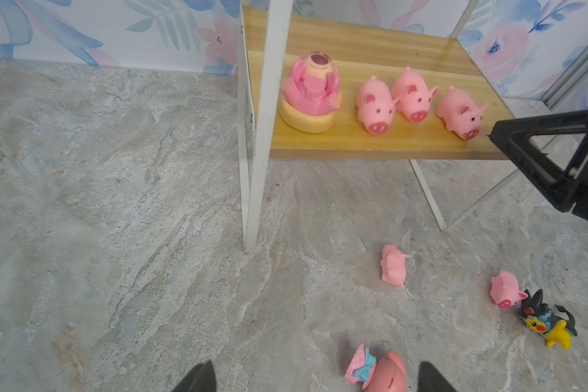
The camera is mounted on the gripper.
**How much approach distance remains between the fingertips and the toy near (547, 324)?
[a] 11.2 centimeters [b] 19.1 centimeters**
b

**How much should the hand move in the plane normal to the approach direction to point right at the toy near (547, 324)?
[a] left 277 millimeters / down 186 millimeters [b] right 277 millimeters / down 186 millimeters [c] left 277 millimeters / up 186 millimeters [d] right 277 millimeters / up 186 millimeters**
b

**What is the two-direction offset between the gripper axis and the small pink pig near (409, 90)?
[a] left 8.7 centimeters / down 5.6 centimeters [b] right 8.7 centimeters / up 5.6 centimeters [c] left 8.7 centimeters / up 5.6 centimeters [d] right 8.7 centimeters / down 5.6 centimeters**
b

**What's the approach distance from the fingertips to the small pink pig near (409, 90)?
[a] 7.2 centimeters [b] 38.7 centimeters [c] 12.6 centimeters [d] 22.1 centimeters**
d

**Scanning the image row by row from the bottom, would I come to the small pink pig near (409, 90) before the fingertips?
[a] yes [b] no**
b

